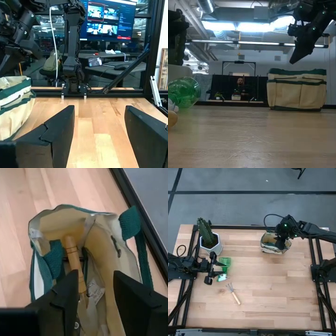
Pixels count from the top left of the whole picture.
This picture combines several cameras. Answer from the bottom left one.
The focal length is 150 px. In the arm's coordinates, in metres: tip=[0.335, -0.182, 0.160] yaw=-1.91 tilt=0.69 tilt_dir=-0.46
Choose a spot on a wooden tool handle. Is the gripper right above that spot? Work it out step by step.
Wooden tool handle: pixel (74, 259)
Spot straight below the gripper: (79, 292)
Error right in the image ≈ -0.013 m
Error up in the image ≈ 0.048 m
Image right, in the arm's axes = (cos(yaw), sin(yaw)) = (cos(-1.91), sin(-1.91)) = (-0.333, -0.943)
Image up, in the arm's axes = (-sin(yaw), cos(yaw)) = (0.943, -0.333)
Move = error right * image right + error up * image up = -0.013 * (-0.333, -0.943) + 0.048 * (0.943, -0.333) = (0.050, -0.004) m
Target = tip + move = (0.335, -0.182) + (0.050, -0.004) = (0.385, -0.186) m
Length of the move = sqrt(0.050^2 + (-0.004)^2) = 0.050 m
Lined up (within 0.02 m)? 0.050 >= 0.02, so no
